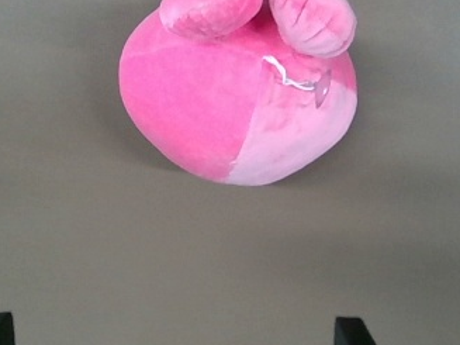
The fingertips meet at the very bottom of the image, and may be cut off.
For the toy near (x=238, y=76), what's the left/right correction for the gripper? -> Roughly 2.7 cm to the right.
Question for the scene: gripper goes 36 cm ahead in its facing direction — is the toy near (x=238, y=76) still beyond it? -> no
